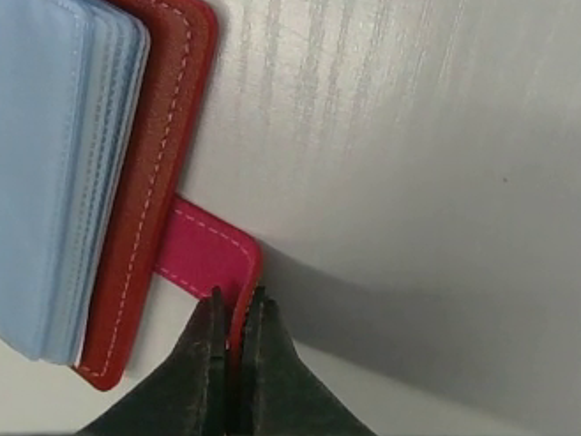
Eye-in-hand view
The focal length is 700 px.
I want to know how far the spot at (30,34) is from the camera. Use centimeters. ~12.5 cm.
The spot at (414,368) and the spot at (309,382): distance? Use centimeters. ~5.0 cm.
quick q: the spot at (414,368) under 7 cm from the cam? No.
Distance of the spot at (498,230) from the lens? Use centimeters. ~12.1 cm.
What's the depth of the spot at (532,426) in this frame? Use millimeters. ~137 mm.
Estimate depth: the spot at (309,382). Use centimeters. ~9.8 cm.
